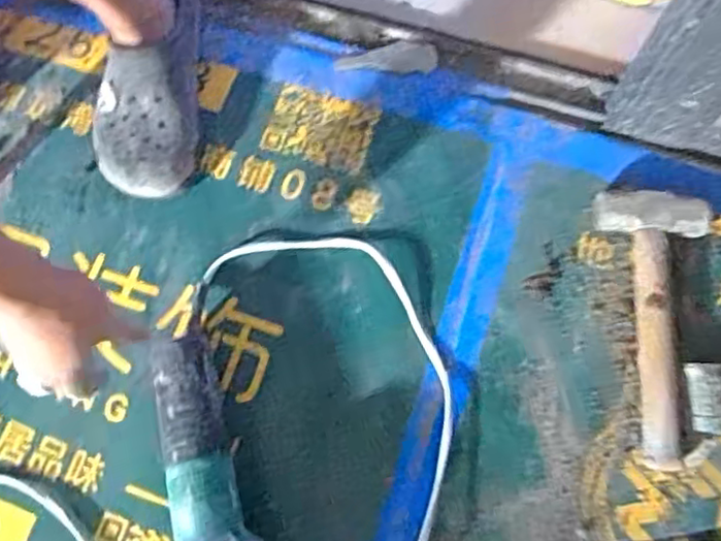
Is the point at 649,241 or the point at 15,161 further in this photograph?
the point at 15,161

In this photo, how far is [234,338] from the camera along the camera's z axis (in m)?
0.680

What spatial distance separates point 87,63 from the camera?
75.9cm

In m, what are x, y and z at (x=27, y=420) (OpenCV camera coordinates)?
(-0.316, 0.138, 0.677)

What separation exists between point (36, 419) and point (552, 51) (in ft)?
2.163

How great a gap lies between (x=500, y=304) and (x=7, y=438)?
48.6 cm

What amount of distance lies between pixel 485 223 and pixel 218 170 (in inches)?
11.26

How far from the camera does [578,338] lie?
64.7cm

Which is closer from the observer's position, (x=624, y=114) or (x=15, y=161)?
(x=624, y=114)

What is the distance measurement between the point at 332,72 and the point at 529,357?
1.204 feet

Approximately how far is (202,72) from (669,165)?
51.7cm

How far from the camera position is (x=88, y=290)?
2.221 feet

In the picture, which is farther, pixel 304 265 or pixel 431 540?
pixel 304 265

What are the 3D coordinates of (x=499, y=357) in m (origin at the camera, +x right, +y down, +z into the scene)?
(0.133, 0.079, 0.652)

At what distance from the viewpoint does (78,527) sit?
64.6cm

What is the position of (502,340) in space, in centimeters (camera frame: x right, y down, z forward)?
(13.7, 6.3, 65.6)

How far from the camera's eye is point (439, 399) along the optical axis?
64.8 cm

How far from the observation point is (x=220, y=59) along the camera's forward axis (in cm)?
74.9

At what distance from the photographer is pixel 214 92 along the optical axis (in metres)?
0.741

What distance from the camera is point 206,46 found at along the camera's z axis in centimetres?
75.2
